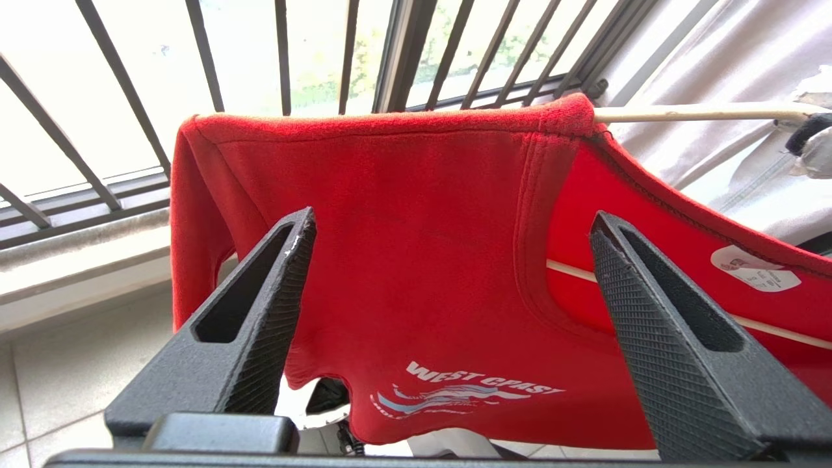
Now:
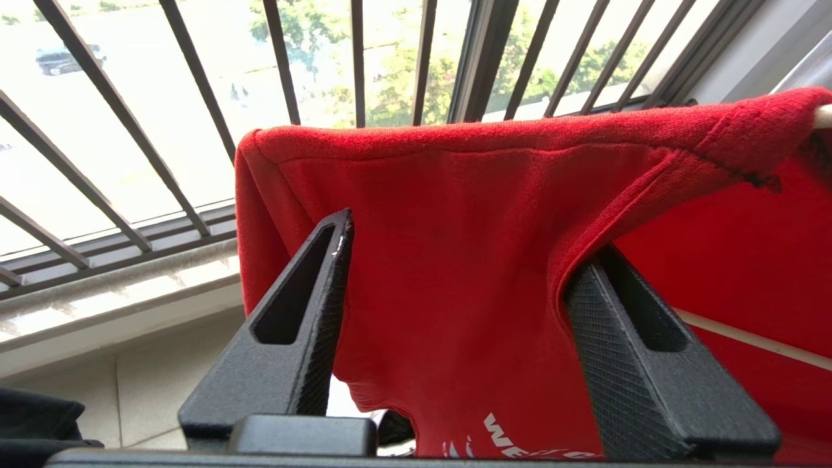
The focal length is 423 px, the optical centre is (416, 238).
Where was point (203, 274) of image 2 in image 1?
[114, 251]
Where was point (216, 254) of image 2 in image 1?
[129, 229]
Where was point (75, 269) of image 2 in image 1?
out of view
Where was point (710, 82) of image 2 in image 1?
[618, 64]
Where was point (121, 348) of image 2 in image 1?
[18, 335]
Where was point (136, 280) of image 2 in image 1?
[33, 259]
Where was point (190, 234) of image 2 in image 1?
[97, 209]
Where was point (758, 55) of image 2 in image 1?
[657, 42]
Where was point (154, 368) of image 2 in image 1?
[61, 353]
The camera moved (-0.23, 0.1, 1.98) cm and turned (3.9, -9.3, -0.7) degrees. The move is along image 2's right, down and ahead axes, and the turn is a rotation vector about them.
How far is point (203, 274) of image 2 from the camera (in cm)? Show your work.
Match in image 1: (114, 251)
Lens distortion: small
Corrected for the turn = (114, 251) rotated by (-3.9, 9.3, 0.7) degrees = (206, 274)
Shift in x = 206 - 203 = 3 px, too small to triangulate
Depth ≈ 104.5 cm
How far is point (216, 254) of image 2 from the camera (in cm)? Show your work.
Match in image 1: (129, 229)
Lens distortion: small
Corrected for the turn = (129, 229) rotated by (-3.9, 9.3, 0.7) degrees = (220, 255)
Shift in x = 220 - 216 = 4 px, too small to triangulate
Depth ≈ 106.4 cm
